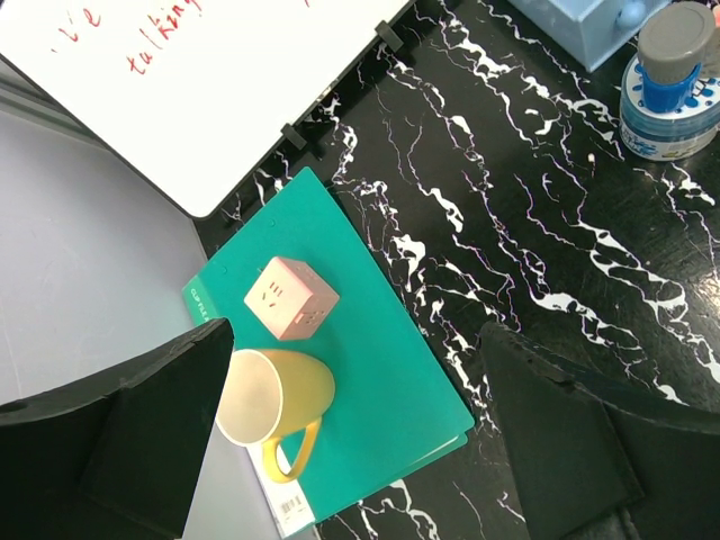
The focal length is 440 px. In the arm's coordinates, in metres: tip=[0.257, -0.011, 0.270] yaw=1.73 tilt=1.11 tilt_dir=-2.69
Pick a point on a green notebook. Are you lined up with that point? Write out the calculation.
Green notebook: at (371, 371)
Where the gripper would land, going straight down: (512, 342)
Offset right in the image ≈ -0.134 m
Offset up in the image ≈ -0.028 m
Image right, in the arm's axes = (cos(yaw), sin(yaw)) = (cos(1.73), sin(1.73)) = (-0.159, 0.987)
Image up, in the arm's axes = (-sin(yaw), cos(yaw)) = (-0.987, -0.159)
Move = offset right * image right + offset up * image up = -0.134 * (-0.159, 0.987) + (-0.028) * (-0.987, -0.159) = (0.049, -0.128) m
Goal = tip + move = (0.257, -0.011) + (0.049, -0.128) = (0.306, -0.139) m
Length of the move = sqrt(0.049^2 + (-0.128)^2) = 0.137 m
Lined up (within 0.02 m)? 0.137 >= 0.02, so no
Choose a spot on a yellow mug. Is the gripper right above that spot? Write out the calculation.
Yellow mug: at (270, 399)
Where the gripper would land, going straight down: (512, 342)
Offset right in the image ≈ -0.197 m
Offset up in the image ≈ -0.052 m
Image right, in the arm's axes = (cos(yaw), sin(yaw)) = (cos(1.73), sin(1.73)) = (-0.159, 0.987)
Image up, in the arm's axes = (-sin(yaw), cos(yaw)) = (-0.987, -0.159)
Move = offset right * image right + offset up * image up = -0.197 * (-0.159, 0.987) + (-0.052) * (-0.987, -0.159) = (0.083, -0.186) m
Goal = tip + move = (0.257, -0.011) + (0.083, -0.186) = (0.340, -0.197) m
Length of the move = sqrt(0.083^2 + (-0.186)^2) = 0.204 m
Lined up (within 0.02 m)? 0.204 >= 0.02, so no
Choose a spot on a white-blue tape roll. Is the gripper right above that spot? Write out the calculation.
White-blue tape roll: at (673, 116)
Where the gripper would land, going straight down: (512, 342)
Offset right in the image ≈ 0.119 m
Offset up in the image ≈ 0.141 m
Image right, in the arm's axes = (cos(yaw), sin(yaw)) = (cos(1.73), sin(1.73)) = (-0.159, 0.987)
Image up, in the arm's axes = (-sin(yaw), cos(yaw)) = (-0.987, -0.159)
Move = offset right * image right + offset up * image up = 0.119 * (-0.159, 0.987) + 0.141 * (-0.987, -0.159) = (-0.158, 0.095) m
Goal = tip + move = (0.257, -0.011) + (-0.158, 0.095) = (0.099, 0.084) m
Length of the move = sqrt((-0.158)^2 + 0.095^2) = 0.184 m
Lined up (within 0.02 m)? 0.184 >= 0.02, so no
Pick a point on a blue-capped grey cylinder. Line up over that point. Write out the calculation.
Blue-capped grey cylinder: at (675, 50)
Where the gripper would land, going straight down: (512, 342)
Offset right in the image ≈ 0.115 m
Offset up in the image ≈ 0.147 m
Image right, in the arm's axes = (cos(yaw), sin(yaw)) = (cos(1.73), sin(1.73)) = (-0.159, 0.987)
Image up, in the arm's axes = (-sin(yaw), cos(yaw)) = (-0.987, -0.159)
Move = offset right * image right + offset up * image up = 0.115 * (-0.159, 0.987) + 0.147 * (-0.987, -0.159) = (-0.163, 0.090) m
Goal = tip + move = (0.257, -0.011) + (-0.163, 0.090) = (0.094, 0.079) m
Length of the move = sqrt((-0.163)^2 + 0.090^2) = 0.186 m
Lined up before moving (within 0.02 m)? 0.186 >= 0.02, so no
